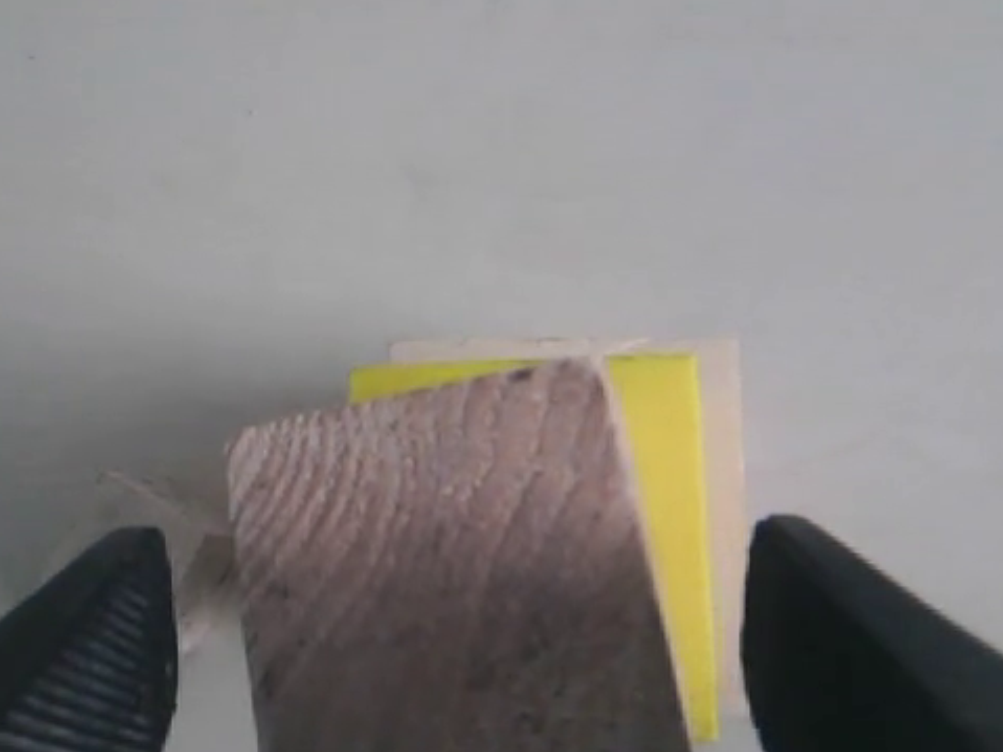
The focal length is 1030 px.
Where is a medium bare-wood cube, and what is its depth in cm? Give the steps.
Position in the image: (457, 650)
Edges: (246, 630), (649, 574)
Size in the image = sqrt((649 - 246)^2 + (630 - 574)^2) = 407 px
Physical size ≈ 4.7 cm
Distance = focal length * physical size / size in the image = 1030 * 4.7 / 407 = 11.9 cm
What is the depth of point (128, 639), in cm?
10.4
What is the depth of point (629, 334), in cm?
31.1
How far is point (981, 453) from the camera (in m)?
0.28
